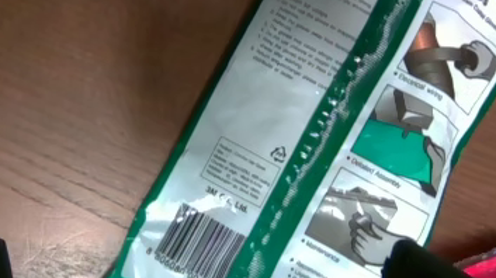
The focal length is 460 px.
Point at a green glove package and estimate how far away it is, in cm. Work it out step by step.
Location: (351, 93)
Edge pixels: (224, 60), (445, 181)
Size in the image = √((445 − 224)² + (181 − 60)²) = 252 px
True size ≈ 12.7 cm
Depth = focal length × true size ÷ size in the image = 460 × 12.7 ÷ 252 = 23.2 cm
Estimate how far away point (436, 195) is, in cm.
22.7
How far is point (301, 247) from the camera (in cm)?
22.7
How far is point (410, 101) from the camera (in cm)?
22.6
